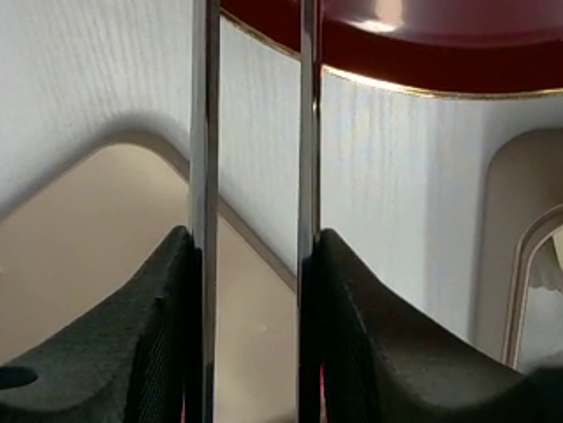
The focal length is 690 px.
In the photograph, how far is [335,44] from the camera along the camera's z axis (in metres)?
0.243

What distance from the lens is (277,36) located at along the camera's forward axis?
234 mm

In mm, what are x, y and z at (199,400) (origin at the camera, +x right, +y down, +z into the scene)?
(-14, 33, 124)

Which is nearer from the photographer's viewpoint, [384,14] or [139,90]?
[384,14]

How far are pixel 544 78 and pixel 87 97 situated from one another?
17.5 cm

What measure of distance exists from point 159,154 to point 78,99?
0.040 m

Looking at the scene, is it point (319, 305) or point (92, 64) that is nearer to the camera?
point (319, 305)

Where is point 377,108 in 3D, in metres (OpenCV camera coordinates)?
(0.038, -0.041, 0.272)

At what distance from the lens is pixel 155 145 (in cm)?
28.4

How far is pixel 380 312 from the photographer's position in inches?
3.88

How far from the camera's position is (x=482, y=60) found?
0.246 m

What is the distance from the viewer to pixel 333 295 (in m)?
0.111

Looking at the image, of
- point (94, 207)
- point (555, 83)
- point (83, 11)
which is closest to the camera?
point (555, 83)

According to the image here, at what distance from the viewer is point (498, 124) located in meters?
0.272

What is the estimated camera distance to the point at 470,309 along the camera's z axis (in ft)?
1.062

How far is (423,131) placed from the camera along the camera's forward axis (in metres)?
0.276

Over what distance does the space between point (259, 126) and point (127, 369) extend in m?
0.208

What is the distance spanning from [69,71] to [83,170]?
0.045m

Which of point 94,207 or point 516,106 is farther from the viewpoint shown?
point 94,207

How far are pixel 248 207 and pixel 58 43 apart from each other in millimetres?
104

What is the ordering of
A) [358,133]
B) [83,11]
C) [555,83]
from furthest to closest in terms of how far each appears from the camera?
[358,133], [83,11], [555,83]

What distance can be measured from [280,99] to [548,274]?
0.421ft

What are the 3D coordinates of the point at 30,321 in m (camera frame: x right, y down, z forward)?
(-0.126, 0.055, 0.349)
